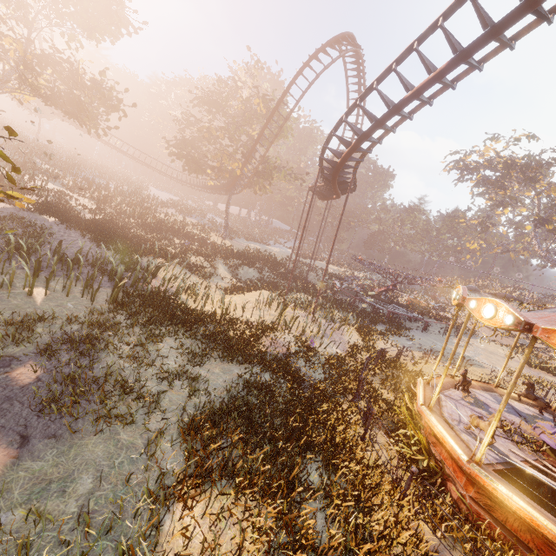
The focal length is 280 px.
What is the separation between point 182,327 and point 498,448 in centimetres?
1045

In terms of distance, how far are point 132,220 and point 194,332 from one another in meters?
19.0

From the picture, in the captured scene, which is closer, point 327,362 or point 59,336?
point 59,336

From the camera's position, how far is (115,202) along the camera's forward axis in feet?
89.7

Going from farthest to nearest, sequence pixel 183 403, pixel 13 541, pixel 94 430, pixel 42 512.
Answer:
pixel 183 403 → pixel 94 430 → pixel 42 512 → pixel 13 541

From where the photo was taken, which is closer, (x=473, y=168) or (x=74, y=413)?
(x=74, y=413)

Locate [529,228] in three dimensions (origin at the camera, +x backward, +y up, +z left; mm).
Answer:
(-42094, 7564, -38082)

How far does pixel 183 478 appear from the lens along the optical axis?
4.49 meters

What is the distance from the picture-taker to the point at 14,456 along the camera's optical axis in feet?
14.0

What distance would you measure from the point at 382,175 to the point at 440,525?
8293cm

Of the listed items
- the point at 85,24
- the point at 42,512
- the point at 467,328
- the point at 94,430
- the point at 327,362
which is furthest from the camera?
the point at 467,328

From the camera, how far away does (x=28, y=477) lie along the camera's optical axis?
13.2ft

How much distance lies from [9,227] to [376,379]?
1877 cm

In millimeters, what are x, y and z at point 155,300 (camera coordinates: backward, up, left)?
(-11773, -938, 5169)

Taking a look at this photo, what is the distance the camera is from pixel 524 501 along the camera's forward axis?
5.76 metres

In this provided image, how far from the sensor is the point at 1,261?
9.83 meters

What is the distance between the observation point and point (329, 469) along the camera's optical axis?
251 inches

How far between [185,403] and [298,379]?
473cm

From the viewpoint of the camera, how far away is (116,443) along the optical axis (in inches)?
194

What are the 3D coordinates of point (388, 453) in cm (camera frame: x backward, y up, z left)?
(-861, -542, -343)

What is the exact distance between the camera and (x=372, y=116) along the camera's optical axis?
39.9 ft

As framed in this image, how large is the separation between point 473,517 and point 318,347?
7819 millimetres

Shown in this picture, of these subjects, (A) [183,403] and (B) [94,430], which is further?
(A) [183,403]
